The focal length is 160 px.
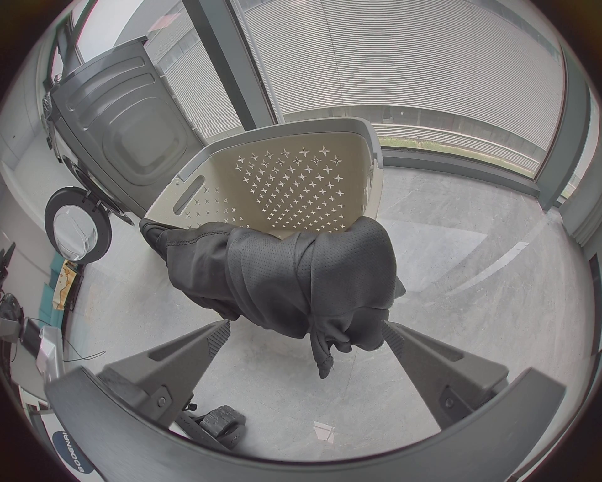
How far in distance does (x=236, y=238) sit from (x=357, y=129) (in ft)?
0.72

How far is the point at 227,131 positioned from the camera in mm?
755

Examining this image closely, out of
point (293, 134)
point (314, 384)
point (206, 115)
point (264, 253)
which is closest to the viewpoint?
point (264, 253)

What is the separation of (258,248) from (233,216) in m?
0.38

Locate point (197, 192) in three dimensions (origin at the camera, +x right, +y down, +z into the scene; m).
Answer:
(-0.243, -0.113, 0.333)

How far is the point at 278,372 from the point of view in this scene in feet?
1.13

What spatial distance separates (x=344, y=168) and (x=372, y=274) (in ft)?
0.78

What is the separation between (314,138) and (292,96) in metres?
0.53

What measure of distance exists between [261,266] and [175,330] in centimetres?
67.3

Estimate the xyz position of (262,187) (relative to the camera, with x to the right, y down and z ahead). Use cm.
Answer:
(-10.0, -13.9, 40.6)

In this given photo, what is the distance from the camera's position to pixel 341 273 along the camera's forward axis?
3.59 inches

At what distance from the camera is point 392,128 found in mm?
544

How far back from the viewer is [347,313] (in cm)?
10.7

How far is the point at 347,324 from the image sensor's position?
11.7 centimetres

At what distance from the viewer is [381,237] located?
9.1 cm

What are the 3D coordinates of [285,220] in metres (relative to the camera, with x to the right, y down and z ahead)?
(-0.049, -0.064, 0.505)

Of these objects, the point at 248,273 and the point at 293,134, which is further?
the point at 293,134

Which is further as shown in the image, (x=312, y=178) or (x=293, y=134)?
(x=312, y=178)

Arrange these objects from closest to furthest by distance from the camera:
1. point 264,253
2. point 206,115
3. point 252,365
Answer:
point 264,253 < point 252,365 < point 206,115

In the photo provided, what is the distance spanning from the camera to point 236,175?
38.8cm

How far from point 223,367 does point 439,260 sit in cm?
70.9

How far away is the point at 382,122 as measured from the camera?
541 mm

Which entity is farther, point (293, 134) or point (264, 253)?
point (293, 134)
